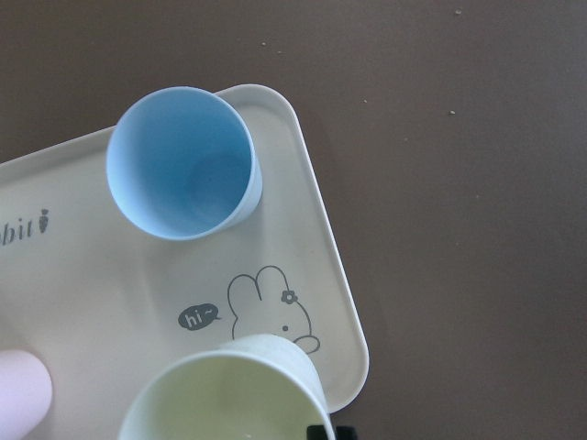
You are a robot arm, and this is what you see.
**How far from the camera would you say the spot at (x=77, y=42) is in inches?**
The distance between the lens and the spot at (x=77, y=42) is 12.3 inches.

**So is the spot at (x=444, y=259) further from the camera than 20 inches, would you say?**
No.

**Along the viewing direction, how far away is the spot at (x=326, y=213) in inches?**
The z-distance from the camera to the spot at (x=326, y=213) is 11.3 inches.

